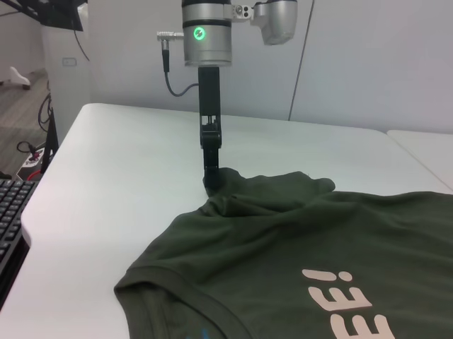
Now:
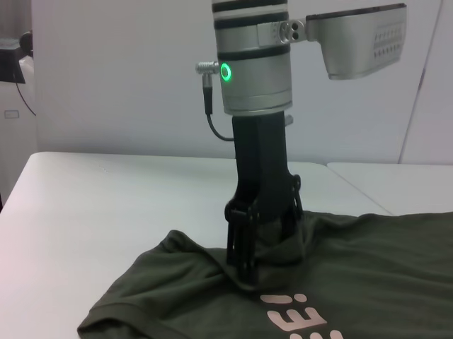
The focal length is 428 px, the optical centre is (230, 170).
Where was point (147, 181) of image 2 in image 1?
[194, 139]
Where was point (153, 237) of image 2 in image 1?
[195, 198]
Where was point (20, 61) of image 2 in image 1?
[78, 7]
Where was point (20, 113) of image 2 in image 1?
[77, 61]
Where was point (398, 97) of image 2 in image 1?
out of view
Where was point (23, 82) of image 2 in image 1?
[81, 29]
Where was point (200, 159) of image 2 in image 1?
[250, 119]
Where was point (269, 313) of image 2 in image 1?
[310, 289]
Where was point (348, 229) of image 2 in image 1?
[404, 204]
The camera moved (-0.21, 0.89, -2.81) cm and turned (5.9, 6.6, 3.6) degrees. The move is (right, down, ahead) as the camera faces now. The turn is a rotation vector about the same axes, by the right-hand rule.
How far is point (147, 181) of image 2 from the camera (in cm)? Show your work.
Same point in image 1: (194, 139)
Lens distortion: small
With the camera's turn undone = (194, 139) rotated by (-5.9, -6.6, -3.6) degrees = (143, 187)
Disparity in y = 187 - 181 = 6 px, too small to triangulate
Estimated depth: about 73.5 cm
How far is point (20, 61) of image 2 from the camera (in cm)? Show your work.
Same point in image 1: (78, 7)
Lens distortion: small
With the camera's turn undone = (78, 7) rotated by (-5.9, -6.6, -3.6) degrees = (17, 60)
Disparity in x = 17 - 20 = -3 px, too small to triangulate
Estimated depth: about 145.0 cm
